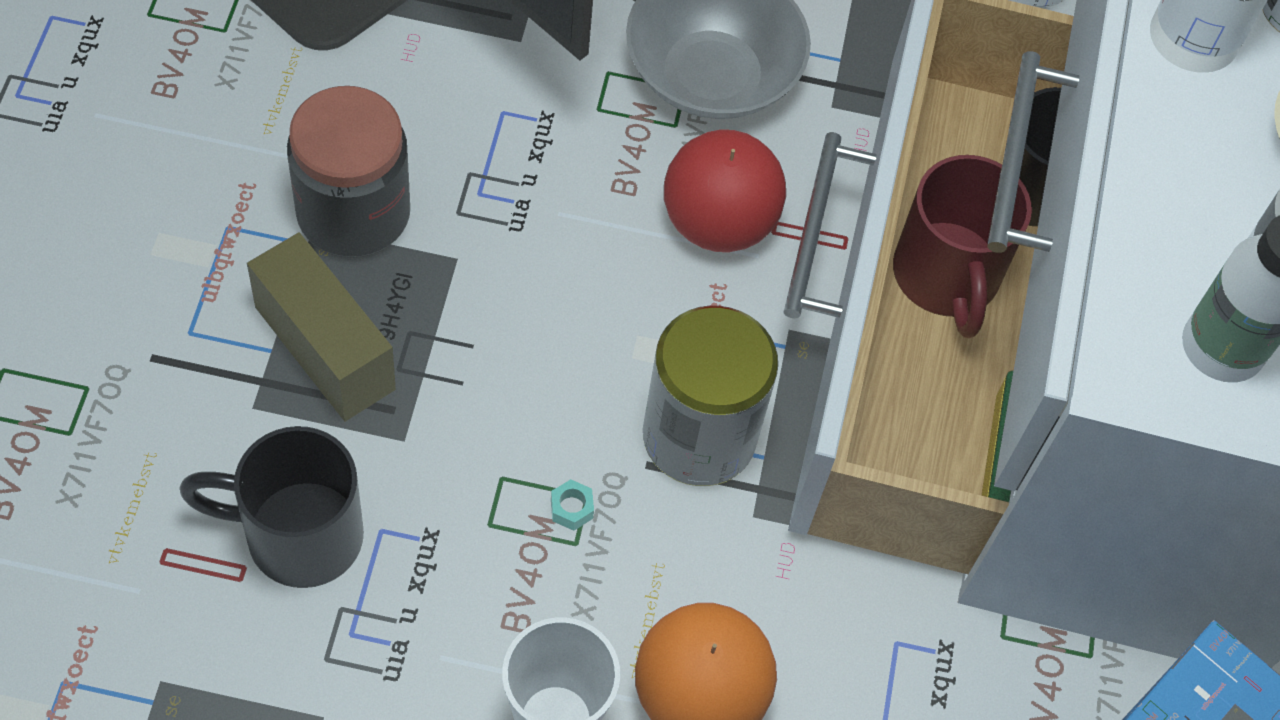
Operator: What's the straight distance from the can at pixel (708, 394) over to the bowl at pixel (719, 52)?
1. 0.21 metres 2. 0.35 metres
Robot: 2.
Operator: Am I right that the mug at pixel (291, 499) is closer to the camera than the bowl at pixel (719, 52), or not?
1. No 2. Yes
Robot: 2.
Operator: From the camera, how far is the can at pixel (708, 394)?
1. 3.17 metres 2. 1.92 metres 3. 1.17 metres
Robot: 3.
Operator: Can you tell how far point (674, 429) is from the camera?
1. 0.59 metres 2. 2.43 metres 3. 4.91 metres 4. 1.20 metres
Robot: 4.
